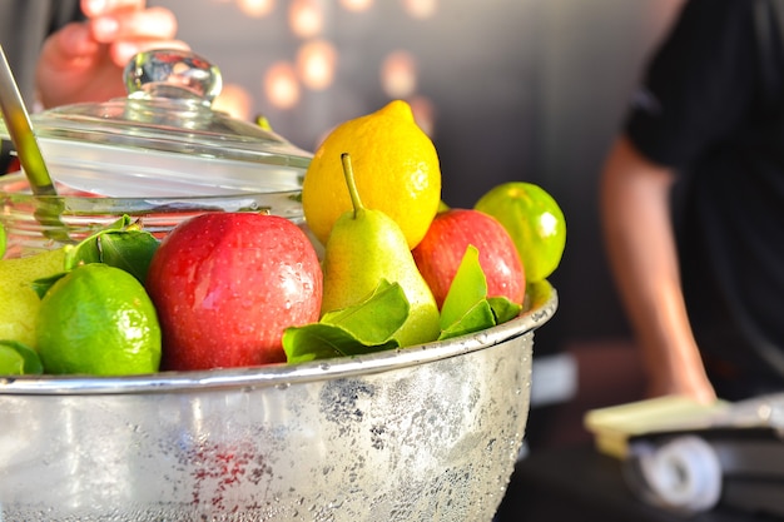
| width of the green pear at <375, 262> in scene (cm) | 5.0 |
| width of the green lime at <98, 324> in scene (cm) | 5.2 |
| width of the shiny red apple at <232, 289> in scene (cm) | 7.6 |
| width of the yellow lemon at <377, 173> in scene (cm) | 7.4 |
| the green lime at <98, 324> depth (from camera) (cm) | 59.8 |
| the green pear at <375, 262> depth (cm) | 68.5 |
